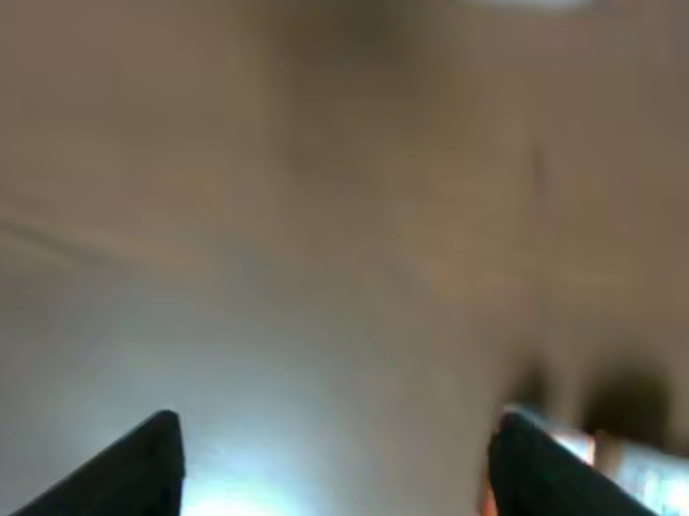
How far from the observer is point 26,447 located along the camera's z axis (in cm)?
27.1

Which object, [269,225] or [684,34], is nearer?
[269,225]

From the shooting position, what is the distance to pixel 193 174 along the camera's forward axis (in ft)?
0.92

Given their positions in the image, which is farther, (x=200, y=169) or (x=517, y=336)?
(x=517, y=336)

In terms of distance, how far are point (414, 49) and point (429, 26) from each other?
16mm

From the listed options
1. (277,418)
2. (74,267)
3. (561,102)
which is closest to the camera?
(74,267)

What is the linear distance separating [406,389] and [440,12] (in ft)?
0.72

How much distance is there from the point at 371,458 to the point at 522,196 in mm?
178

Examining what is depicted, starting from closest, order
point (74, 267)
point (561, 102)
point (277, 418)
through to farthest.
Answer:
point (74, 267), point (277, 418), point (561, 102)

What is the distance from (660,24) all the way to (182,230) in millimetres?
316

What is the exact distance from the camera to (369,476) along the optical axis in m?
0.30

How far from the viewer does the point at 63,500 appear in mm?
62

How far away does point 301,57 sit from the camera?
0.29 m

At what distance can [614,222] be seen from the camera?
32.5 centimetres

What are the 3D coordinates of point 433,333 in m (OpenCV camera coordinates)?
(0.052, 0.044, 0.308)

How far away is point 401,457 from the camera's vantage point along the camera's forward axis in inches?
12.10

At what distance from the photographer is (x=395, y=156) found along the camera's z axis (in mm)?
299

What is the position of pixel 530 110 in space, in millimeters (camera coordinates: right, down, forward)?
(111, -88, 313)

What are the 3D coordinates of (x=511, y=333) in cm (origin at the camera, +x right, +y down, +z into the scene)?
(10.0, 4.5, 31.6)

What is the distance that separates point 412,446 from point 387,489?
0.097ft

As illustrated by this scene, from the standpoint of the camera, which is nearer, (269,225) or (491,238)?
(269,225)

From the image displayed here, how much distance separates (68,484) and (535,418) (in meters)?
0.30

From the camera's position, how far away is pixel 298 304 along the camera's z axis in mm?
293
